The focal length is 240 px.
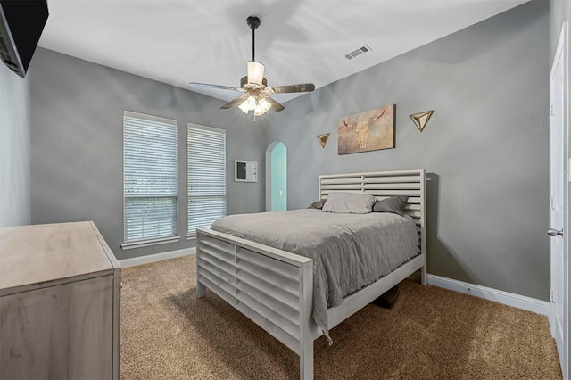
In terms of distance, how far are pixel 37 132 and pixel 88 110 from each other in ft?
2.01

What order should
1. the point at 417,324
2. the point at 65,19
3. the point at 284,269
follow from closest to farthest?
1. the point at 284,269
2. the point at 417,324
3. the point at 65,19

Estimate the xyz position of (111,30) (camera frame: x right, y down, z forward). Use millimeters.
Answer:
(-1887, -1732, 2604)

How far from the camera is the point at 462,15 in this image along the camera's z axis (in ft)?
8.00

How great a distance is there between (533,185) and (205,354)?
3.17m

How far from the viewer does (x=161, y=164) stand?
3879mm

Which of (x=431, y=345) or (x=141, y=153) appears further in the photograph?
(x=141, y=153)

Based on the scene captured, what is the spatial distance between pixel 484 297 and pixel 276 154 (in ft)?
16.7

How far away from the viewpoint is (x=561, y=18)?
62.3 inches

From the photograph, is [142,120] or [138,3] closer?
[138,3]

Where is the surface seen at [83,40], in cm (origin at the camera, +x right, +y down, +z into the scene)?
(-235, -174, 278)

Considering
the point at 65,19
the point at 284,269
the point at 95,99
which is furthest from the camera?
the point at 95,99

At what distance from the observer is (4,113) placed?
1.82 m

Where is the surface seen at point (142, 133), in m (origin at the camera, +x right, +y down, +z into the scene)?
(-2.21, -0.87, 3.70)

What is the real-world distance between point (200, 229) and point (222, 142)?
100.0 inches

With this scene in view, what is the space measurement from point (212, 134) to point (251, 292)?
11.3 feet

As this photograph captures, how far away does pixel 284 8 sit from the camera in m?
2.28

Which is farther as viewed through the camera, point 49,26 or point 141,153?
point 141,153

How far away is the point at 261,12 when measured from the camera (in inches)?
91.3

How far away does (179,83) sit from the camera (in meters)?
3.90

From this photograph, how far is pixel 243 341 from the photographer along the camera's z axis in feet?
5.94

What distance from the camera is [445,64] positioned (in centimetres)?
277

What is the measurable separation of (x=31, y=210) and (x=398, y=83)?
484 centimetres
